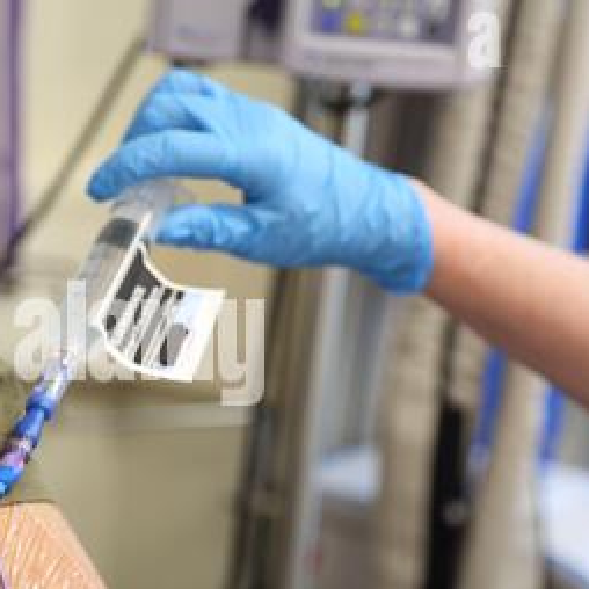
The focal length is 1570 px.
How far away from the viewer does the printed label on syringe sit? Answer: 68.4 cm
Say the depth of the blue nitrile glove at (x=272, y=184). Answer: 80.1 cm
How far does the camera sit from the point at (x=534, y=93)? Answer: 102.7 cm
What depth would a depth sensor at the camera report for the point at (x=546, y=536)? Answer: 108.3 cm
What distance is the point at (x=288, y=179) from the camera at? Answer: 80.4 cm
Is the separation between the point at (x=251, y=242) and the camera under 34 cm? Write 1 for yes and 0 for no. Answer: 0
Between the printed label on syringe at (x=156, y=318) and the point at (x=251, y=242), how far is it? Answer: 15.0 cm
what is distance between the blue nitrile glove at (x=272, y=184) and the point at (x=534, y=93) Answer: 30.8 cm
